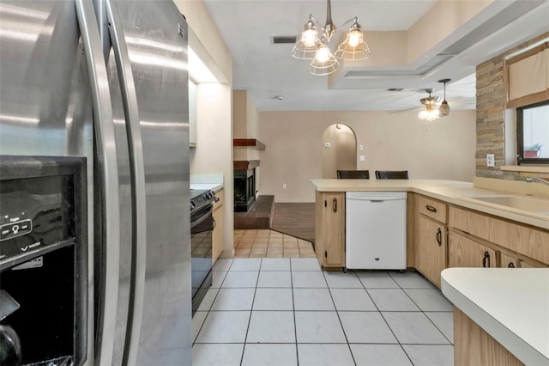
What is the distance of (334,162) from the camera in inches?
338

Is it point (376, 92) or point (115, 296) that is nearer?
point (115, 296)

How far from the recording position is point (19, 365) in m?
0.44

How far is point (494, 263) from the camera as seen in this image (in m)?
1.64

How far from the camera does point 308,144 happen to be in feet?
23.4

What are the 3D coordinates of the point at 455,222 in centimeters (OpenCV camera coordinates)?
(133, 29, 205)

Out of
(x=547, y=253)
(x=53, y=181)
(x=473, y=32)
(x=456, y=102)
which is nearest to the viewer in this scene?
(x=53, y=181)

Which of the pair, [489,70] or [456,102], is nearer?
[489,70]

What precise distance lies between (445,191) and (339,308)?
1.31 metres

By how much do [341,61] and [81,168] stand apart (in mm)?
2963

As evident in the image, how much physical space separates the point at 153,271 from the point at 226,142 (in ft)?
8.32

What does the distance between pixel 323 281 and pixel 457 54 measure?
8.17 feet

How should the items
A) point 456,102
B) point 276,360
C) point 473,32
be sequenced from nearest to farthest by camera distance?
point 276,360, point 473,32, point 456,102

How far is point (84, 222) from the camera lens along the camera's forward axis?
49 centimetres

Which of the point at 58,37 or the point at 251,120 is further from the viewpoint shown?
the point at 251,120

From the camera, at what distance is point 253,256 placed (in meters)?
3.29

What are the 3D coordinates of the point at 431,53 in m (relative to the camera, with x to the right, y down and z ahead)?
(1.42, -1.16, 2.51)

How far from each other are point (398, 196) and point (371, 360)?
60.6 inches

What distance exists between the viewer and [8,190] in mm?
374

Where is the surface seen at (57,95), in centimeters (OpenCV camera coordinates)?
(-35, -14, 45)

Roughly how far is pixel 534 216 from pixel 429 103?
3.96 m

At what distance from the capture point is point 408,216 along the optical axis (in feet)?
8.93

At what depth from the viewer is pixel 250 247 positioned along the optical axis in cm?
365
